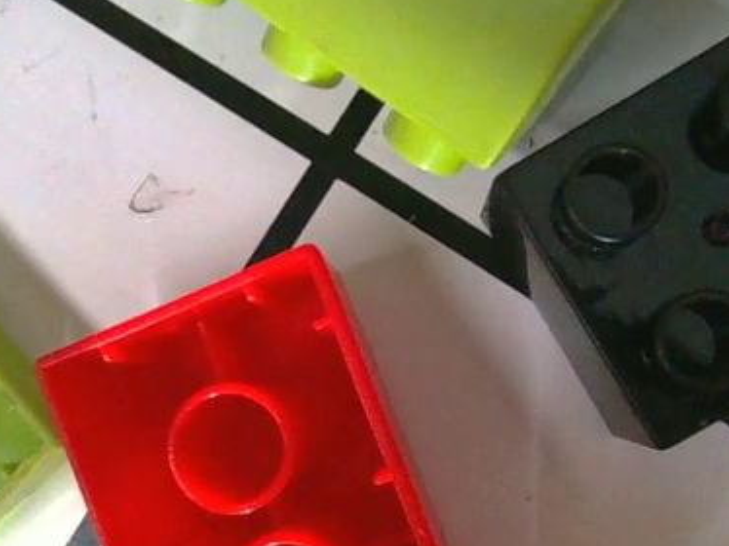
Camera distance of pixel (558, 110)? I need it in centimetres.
9.9 cm

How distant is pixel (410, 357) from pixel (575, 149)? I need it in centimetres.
3.3 cm

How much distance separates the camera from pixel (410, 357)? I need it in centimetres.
9.7 cm

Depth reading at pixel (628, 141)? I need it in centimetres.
7.6 cm

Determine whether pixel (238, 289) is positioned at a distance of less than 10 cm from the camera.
yes

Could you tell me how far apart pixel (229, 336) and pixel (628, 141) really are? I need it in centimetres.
4.3 cm

